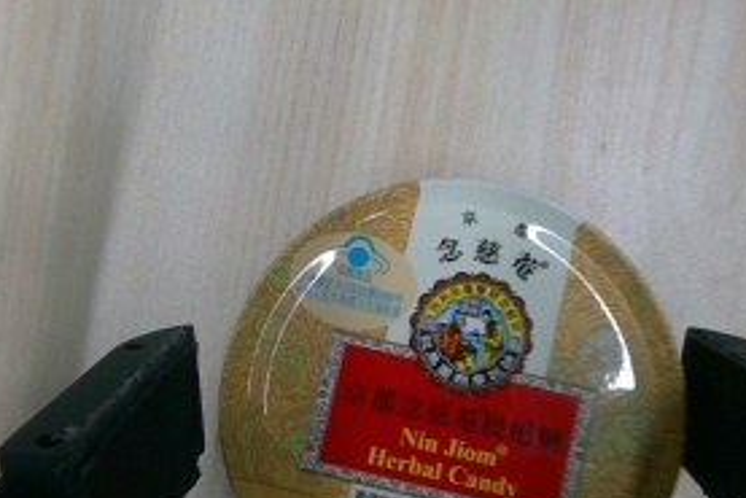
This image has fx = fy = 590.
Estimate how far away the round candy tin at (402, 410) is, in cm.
8.8
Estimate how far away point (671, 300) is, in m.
0.112
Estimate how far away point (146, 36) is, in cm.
11.6
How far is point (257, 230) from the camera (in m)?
0.113
